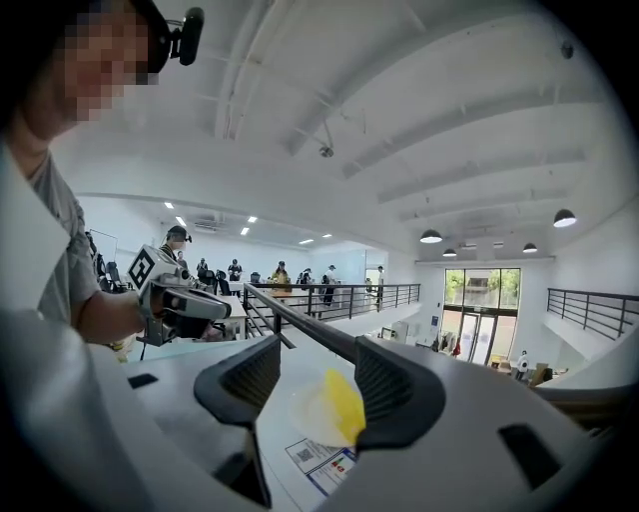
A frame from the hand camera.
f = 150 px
Need depth of the spot at pixel (343, 217) from the camera. Round it. Spell it out. Three hundred forty-nine centimetres.
Depth reading at the spot at pixel (426, 336)? Round it. Spell it out. Five hundred eighty-five centimetres.
Determine the distance from the spot at pixel (419, 336) to the spot at pixel (426, 336). Round it. Spell it out. Thirty-four centimetres.
Which one is more distant from the lens: the spot at pixel (411, 168) or the spot at pixel (400, 265)? The spot at pixel (400, 265).
what is distance between the spot at pixel (411, 168) and the spot at pixel (400, 265)
Round it. Spell it out. Three hundred seventy-eight centimetres.
camera distance: the spot at pixel (419, 336) less than the spot at pixel (453, 250)? Write 1 for yes and 0 for no. 0
Can you measure the spot at pixel (343, 217) to the spot at pixel (453, 250)? Round it. Spell it out. Four hundred forty-seven centimetres.
How far off is the spot at pixel (304, 131) from whoever took this picture? Round it. Spell it out. One hundred sixty-three centimetres.
